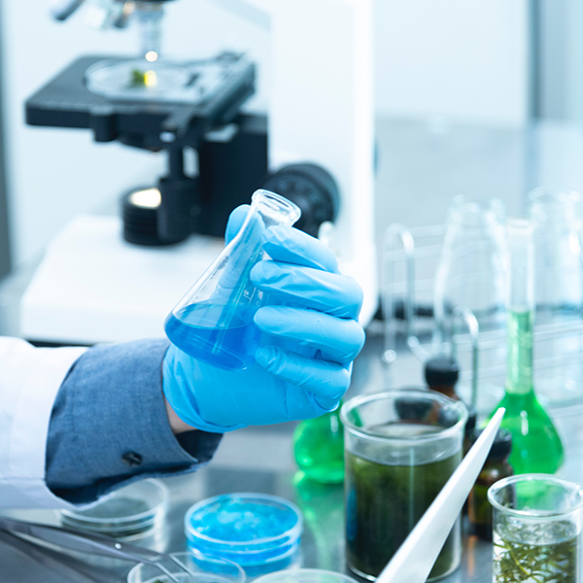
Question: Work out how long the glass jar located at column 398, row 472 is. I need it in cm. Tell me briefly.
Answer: The estimated length of the glass jar located at column 398, row 472 is 11.6 centimetres.

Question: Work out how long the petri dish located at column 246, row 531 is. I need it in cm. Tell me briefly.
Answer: The estimated length of the petri dish located at column 246, row 531 is 7.4 centimetres.

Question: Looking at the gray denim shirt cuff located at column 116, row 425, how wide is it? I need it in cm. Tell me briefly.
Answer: The gray denim shirt cuff located at column 116, row 425 measures 10.1 centimetres across.

